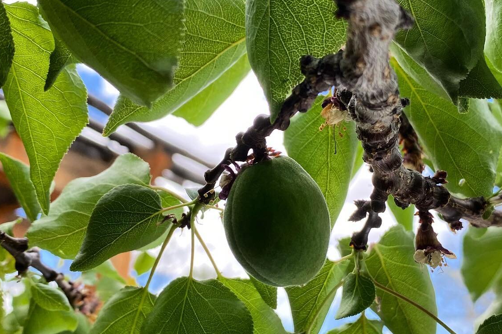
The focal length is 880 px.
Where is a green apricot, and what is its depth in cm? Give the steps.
Pixel: (277, 222)
Opposite edges: (263, 160), (290, 286)
Size in pixels = sqrt((290 - 263)^2 + (286 - 160)^2) = 129 px
Actual size: about 3.4 cm
Distance = focal length * actual size / size in pixels = 880 * 3.4 / 129 = 23.2 cm
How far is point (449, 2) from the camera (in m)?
0.215
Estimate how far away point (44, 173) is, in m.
0.255
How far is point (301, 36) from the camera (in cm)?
20.6
